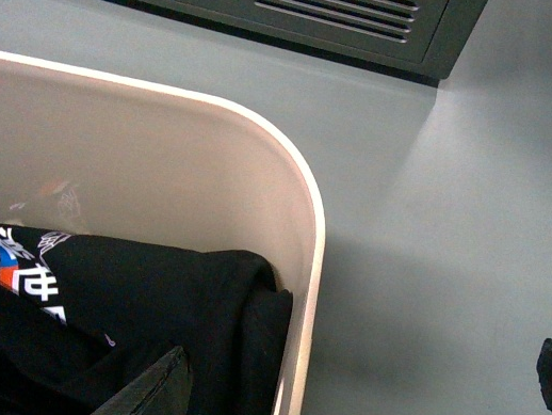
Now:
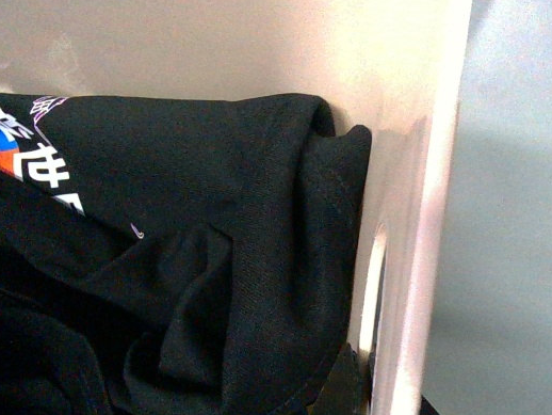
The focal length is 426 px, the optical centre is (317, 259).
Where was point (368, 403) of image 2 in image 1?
on the gripper
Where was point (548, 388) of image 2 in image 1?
out of view
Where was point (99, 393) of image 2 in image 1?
out of view
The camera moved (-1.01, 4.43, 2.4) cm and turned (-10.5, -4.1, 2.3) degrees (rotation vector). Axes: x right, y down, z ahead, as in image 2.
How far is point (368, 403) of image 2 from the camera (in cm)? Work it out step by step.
In image 1: it moves with the camera, so can't triangulate
Depth ≈ 8.9 cm
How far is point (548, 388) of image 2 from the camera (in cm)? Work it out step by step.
In image 1: out of view, so can't triangulate
Depth ≈ 29.0 cm
